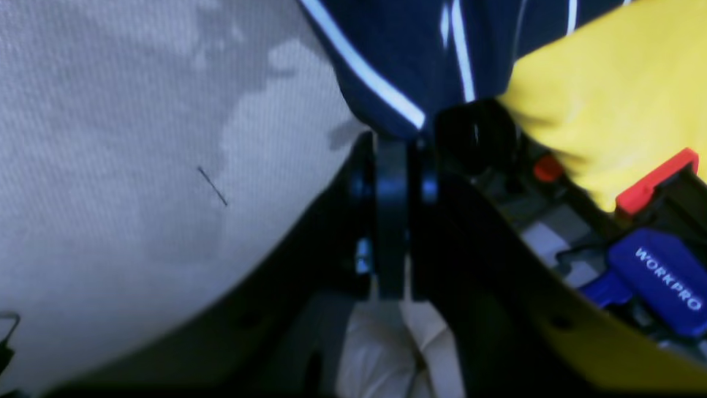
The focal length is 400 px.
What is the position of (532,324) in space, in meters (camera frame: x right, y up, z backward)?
(0.026, -0.018, -0.056)

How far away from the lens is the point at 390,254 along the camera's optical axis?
0.099 m

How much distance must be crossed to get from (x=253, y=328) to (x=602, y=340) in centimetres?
4.9

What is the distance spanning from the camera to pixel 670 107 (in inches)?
7.33

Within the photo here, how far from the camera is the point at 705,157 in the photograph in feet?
0.754

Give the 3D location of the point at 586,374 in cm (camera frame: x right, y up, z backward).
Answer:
(2.9, -2.2, -4.7)

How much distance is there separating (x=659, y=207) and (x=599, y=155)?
0.054 metres

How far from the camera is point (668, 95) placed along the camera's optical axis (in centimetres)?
17.9

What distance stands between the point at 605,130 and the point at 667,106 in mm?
42

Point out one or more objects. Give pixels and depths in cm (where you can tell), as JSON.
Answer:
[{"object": "blue clamp handle", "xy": [668, 281]}, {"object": "orange-red lever", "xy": [654, 180], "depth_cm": 20.9}]

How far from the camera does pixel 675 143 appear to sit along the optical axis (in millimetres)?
208

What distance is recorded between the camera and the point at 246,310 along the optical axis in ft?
0.212

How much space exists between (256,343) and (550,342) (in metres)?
0.040

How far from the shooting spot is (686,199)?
0.657ft

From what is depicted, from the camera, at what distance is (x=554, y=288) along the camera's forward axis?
6.3cm
